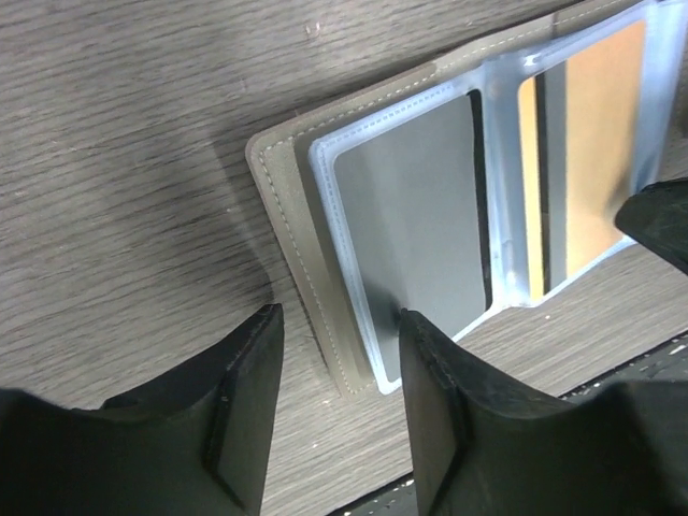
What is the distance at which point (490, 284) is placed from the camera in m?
0.17

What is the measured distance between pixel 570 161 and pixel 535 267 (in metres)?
0.04

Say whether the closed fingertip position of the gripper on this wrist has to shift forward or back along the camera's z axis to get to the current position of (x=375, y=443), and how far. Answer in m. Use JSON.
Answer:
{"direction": "forward", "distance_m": 0.054}

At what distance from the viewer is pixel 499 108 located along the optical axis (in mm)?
140

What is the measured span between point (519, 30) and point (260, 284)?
11.1 centimetres

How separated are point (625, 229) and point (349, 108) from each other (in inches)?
4.49

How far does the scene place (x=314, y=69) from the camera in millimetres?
125

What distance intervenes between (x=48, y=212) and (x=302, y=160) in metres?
0.07

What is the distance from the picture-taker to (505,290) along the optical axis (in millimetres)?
178

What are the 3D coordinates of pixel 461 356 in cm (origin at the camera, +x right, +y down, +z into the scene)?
(2.5, 2.1, 10.0)

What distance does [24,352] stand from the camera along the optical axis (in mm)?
132

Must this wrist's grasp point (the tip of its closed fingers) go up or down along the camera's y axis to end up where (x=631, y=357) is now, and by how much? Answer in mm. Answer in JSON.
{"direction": "down", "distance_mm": 35}

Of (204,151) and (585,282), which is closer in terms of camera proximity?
(204,151)

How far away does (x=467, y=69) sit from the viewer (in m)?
0.14

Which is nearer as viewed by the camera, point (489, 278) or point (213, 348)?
point (213, 348)

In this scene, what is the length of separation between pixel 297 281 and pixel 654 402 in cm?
12.0

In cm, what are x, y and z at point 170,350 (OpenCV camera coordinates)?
(-5.5, 3.0, 14.8)

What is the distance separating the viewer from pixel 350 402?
187mm

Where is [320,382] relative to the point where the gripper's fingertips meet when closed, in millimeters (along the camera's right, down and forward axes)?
(-7, 28, 26)

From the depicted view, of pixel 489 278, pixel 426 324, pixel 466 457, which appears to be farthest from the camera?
pixel 489 278

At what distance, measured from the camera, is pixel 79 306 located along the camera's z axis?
0.431 feet

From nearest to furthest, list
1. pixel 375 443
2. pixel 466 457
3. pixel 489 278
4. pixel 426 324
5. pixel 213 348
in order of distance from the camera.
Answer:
pixel 466 457 → pixel 213 348 → pixel 426 324 → pixel 489 278 → pixel 375 443

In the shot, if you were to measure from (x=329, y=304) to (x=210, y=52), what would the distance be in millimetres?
82

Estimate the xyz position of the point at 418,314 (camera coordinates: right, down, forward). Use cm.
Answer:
(2.2, 1.7, 13.8)

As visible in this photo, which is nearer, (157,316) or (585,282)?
(157,316)

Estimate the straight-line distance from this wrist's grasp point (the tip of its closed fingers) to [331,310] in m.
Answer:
0.007

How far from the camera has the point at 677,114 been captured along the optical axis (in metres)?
0.18
